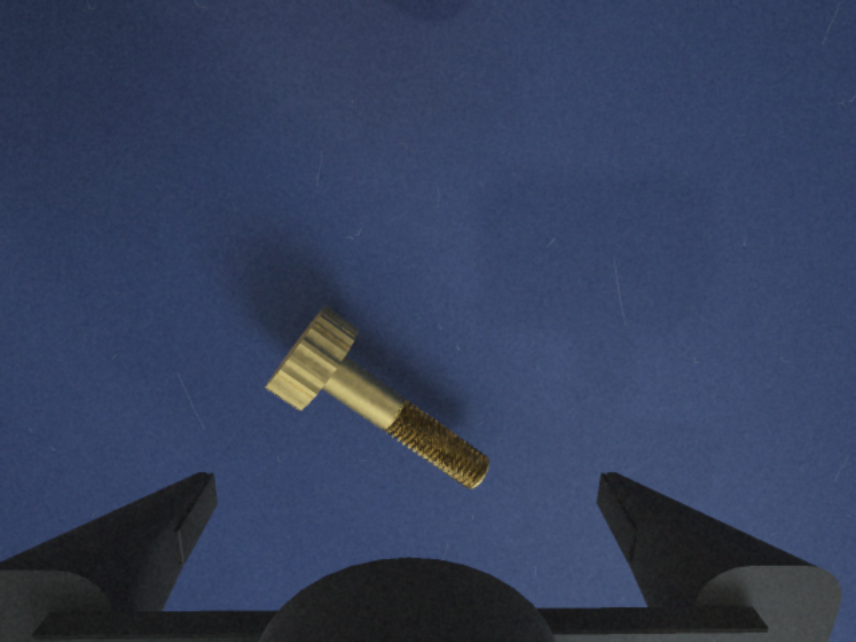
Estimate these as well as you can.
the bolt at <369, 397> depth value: 0.203 metres
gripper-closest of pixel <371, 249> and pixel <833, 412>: Pixel <371, 249>
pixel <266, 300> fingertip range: 0.105 metres
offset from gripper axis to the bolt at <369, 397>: Left by 0.015 metres, up by 0.002 metres
